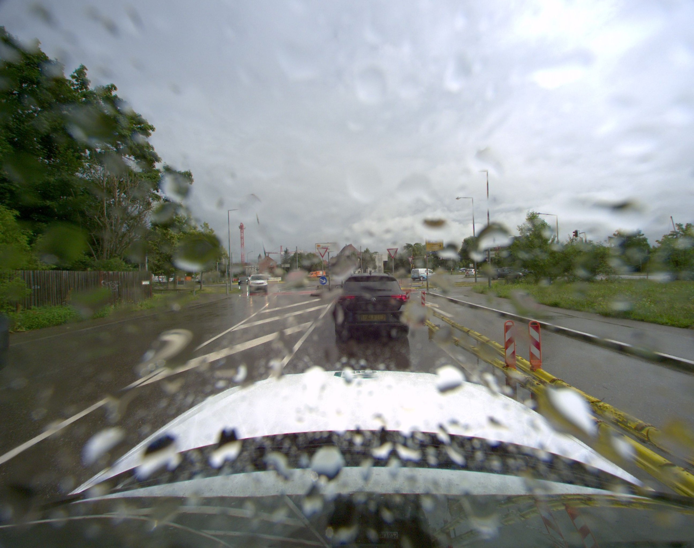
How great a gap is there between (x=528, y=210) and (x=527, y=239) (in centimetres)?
253

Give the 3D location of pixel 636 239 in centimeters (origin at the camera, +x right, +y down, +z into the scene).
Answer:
(7379, -859, 6742)

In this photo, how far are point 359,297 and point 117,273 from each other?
552 inches

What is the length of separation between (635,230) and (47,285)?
340ft

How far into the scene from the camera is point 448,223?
21.5m

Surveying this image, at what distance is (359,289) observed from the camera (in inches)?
227

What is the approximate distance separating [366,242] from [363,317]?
13202mm

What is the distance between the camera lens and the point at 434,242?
2223 cm

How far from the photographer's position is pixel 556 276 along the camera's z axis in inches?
791

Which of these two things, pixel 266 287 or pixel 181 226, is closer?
pixel 181 226

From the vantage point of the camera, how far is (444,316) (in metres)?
8.56

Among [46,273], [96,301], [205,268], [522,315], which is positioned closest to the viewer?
[522,315]

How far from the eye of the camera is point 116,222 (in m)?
14.6

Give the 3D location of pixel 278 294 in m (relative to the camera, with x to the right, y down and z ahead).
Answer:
(-6.32, 1.85, 22.22)

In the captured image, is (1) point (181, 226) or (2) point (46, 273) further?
(1) point (181, 226)

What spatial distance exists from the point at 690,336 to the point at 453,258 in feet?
56.0

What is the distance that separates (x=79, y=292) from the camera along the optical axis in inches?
436

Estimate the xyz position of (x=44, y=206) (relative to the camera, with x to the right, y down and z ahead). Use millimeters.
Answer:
(-14451, -3063, 12221)

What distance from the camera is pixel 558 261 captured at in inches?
813

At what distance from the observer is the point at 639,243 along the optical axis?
6653 cm

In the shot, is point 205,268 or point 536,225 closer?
point 536,225

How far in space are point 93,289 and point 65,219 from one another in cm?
501

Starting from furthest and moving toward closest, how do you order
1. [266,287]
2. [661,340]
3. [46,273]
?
1. [266,287]
2. [46,273]
3. [661,340]
